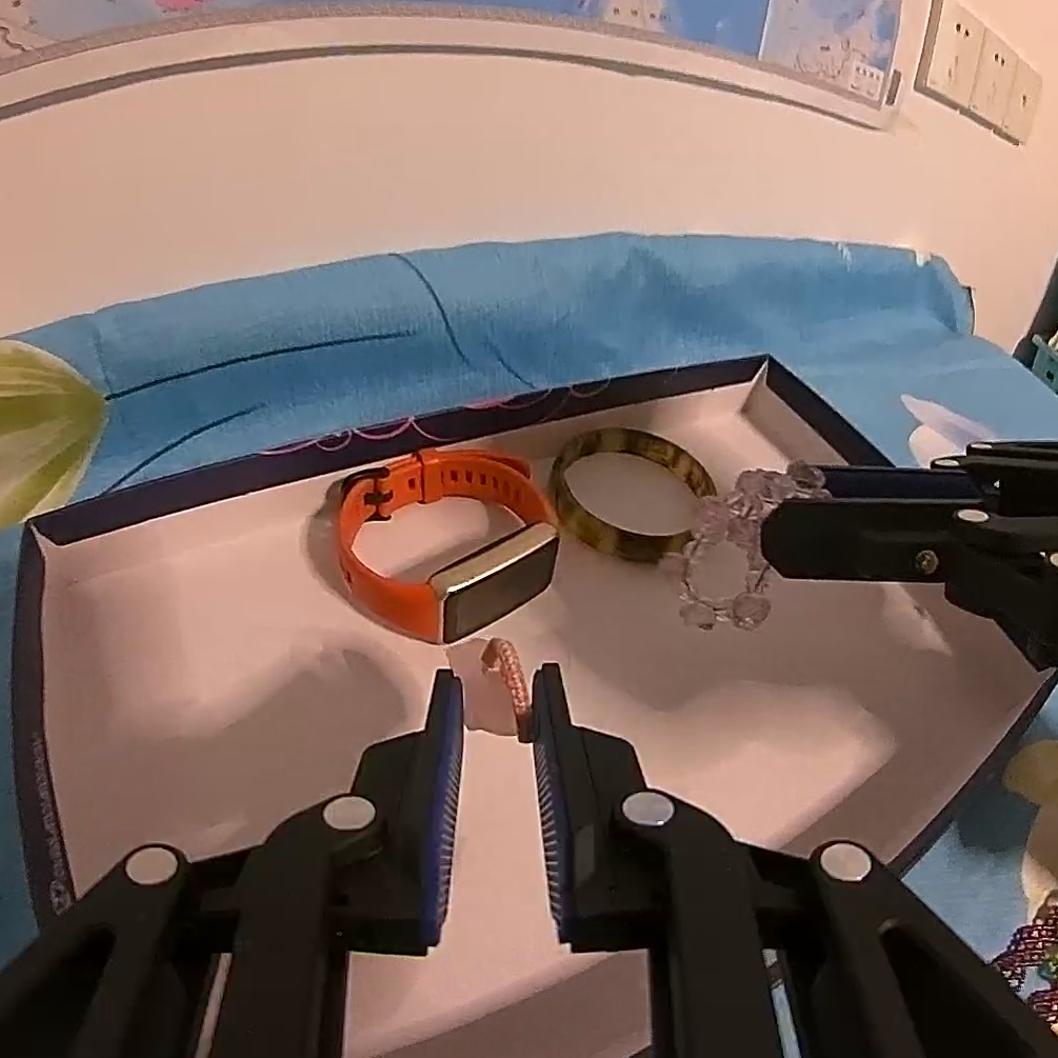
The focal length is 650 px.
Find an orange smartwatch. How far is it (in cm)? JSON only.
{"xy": [465, 596], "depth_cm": 17.0}
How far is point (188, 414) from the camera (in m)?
0.242
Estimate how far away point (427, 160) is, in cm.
24.3
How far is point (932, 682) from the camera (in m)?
0.185
